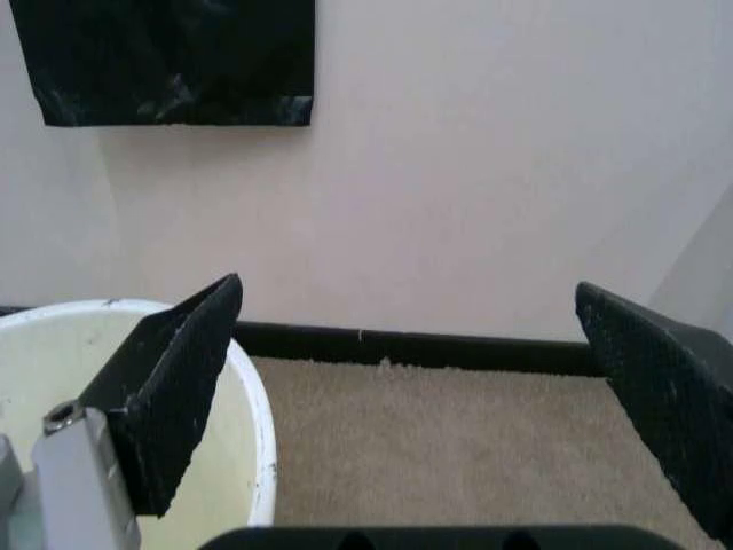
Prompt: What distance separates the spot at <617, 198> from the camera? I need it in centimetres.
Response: 54.5 centimetres

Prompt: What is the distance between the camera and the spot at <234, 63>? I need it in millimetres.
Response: 454 millimetres

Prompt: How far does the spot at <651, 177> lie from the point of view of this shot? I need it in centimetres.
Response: 53.1 centimetres

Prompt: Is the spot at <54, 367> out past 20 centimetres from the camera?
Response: yes

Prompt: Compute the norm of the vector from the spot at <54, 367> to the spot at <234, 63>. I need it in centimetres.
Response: 31.6 centimetres

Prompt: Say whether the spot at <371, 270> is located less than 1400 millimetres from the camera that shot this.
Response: yes

